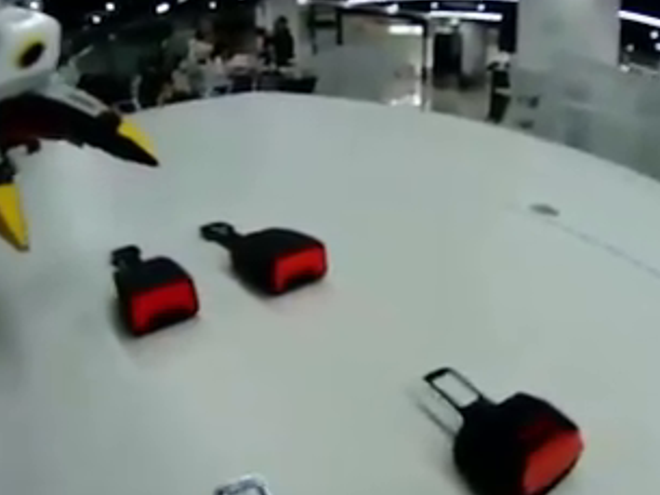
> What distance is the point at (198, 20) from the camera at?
Approx. 566.4 centimeters
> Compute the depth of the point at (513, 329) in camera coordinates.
Approx. 29.3 centimeters
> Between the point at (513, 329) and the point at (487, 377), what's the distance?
Approx. 6.1 centimeters
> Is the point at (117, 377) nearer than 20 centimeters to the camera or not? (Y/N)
N
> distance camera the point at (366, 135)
Approx. 90.4 centimeters
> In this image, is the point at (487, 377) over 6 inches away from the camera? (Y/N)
Y
